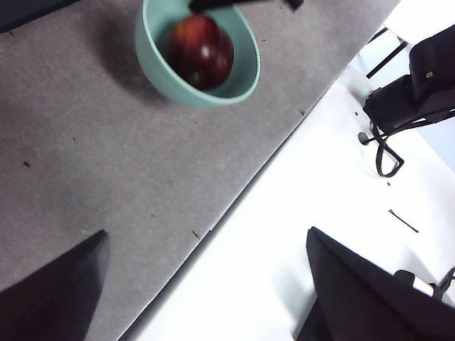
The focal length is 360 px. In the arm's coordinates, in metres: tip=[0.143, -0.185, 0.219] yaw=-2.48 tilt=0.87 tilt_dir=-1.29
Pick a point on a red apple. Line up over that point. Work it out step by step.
Red apple: at (200, 48)
Spot straight below the gripper: (111, 284)
Error right in the image ≈ 0.042 m
Error up in the image ≈ 0.194 m
Image right, in the arm's axes = (cos(yaw), sin(yaw)) = (cos(-2.48), sin(-2.48)) = (-0.789, -0.614)
Image up, in the arm's axes = (-sin(yaw), cos(yaw)) = (0.614, -0.789)
Move = error right · image right + error up · image up = 0.042 · (-0.789, -0.614) + 0.194 · (0.614, -0.789) = (0.086, -0.179) m
Target = tip + move = (0.143, -0.185) + (0.086, -0.179) = (0.229, -0.364) m
Length of the move = √(0.086² + (-0.179)²) = 0.199 m
Lined up before moving (within 0.02 m)? 0.199 ≥ 0.02, so no
